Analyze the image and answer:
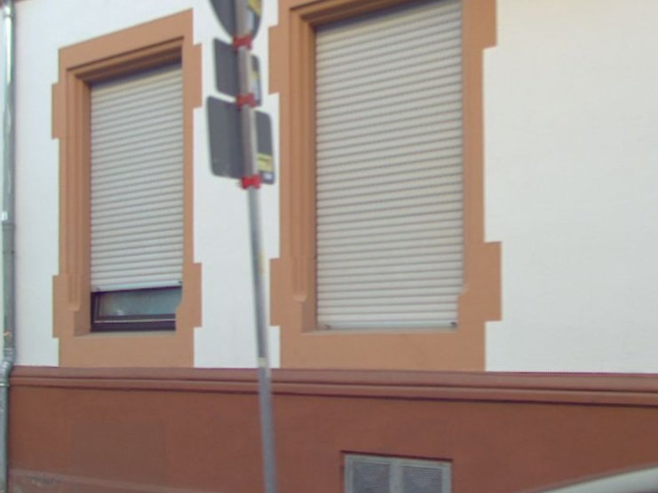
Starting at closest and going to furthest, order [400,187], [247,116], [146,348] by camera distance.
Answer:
[247,116] → [400,187] → [146,348]

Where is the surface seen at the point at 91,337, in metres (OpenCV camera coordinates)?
(-2.06, 0.76, 7.46)

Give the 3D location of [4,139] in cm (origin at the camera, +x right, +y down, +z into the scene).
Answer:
(-302, -97, 810)

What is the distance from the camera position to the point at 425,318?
611 centimetres

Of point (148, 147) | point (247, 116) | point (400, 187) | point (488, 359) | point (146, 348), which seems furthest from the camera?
point (148, 147)

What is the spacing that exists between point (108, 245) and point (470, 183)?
133 inches

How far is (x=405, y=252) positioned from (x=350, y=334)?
0.67 m

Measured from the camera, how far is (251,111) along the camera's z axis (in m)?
3.88

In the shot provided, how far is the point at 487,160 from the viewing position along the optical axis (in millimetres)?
5756

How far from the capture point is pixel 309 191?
6594 mm

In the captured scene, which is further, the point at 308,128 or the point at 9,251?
the point at 9,251

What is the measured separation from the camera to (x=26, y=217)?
7.99 m

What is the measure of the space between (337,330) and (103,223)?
106 inches

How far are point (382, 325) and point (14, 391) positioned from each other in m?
3.69

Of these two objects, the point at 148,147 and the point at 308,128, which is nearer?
the point at 308,128

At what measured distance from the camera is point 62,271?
7.73 metres

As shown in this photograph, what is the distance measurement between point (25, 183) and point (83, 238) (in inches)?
33.2

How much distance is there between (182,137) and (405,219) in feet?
6.66

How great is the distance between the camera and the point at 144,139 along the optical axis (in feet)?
24.9

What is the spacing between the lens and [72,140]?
783 centimetres

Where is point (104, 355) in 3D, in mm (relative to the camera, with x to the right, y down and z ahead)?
(-1920, 894, 7369)

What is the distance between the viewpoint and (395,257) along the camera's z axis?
625 cm
